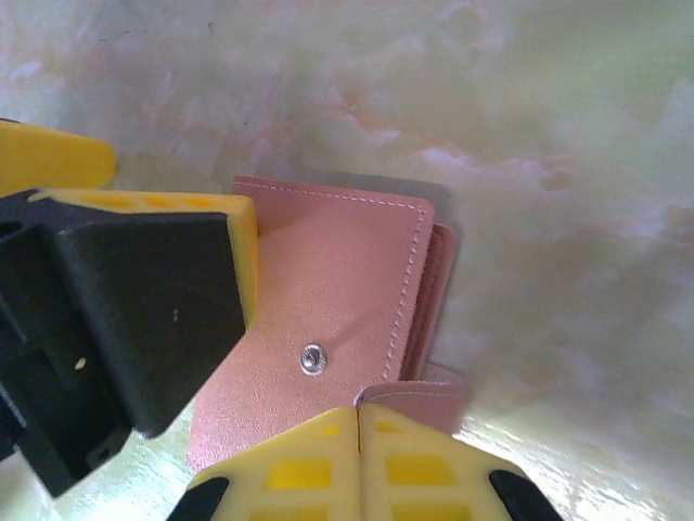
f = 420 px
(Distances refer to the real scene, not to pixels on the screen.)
Distance from pixel [568, 123] to pixel [572, 45]? No need to be exact. Answer: 0.02 m
Work out how far pixel [568, 123] is from the camera's viewpoint. No need to be exact. Answer: 0.11 m
How far is pixel [438, 358] from me, looking through this camera? No need to be exact. Answer: 0.13 m
What is the depth value of pixel [503, 449]? No need to be exact. Answer: 0.12 m
